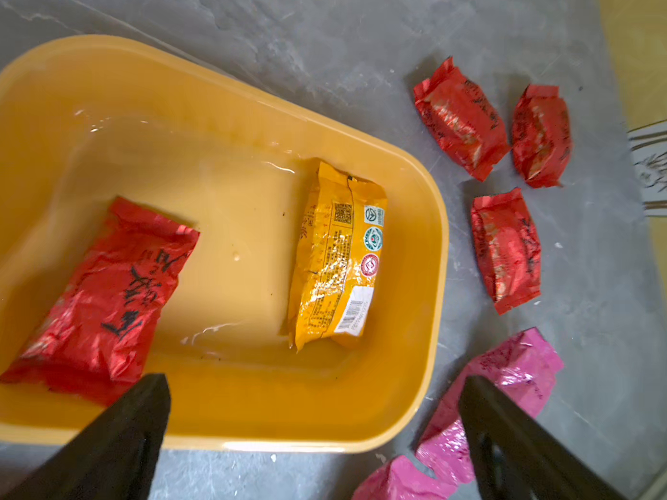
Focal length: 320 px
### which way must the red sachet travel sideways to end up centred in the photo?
Right.

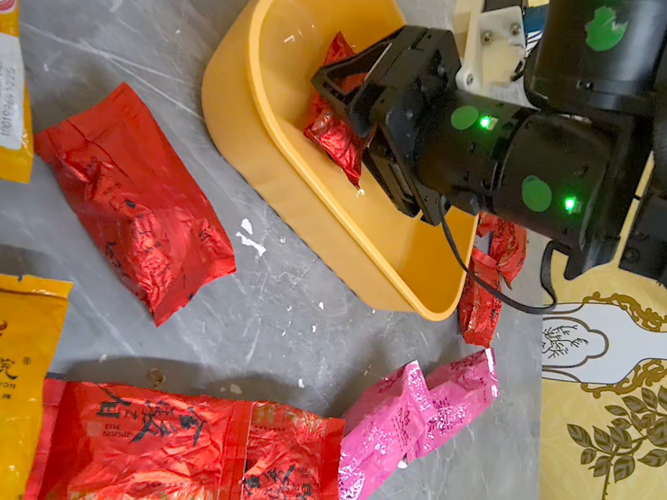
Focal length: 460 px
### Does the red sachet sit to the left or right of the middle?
Left.

